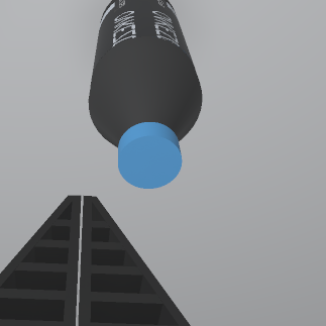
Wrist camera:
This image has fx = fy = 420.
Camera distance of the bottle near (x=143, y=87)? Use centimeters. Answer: Close to 22.1 centimeters.
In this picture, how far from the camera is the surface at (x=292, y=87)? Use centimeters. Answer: I'd estimate 41.5 centimeters.
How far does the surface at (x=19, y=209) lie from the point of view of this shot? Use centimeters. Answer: Around 47.0 centimeters.
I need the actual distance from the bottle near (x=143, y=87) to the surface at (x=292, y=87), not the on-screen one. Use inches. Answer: approx 9.1 inches
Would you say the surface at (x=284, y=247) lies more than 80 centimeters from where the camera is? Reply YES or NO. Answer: NO
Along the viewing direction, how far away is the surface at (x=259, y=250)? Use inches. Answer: Somewhere near 20.9 inches.
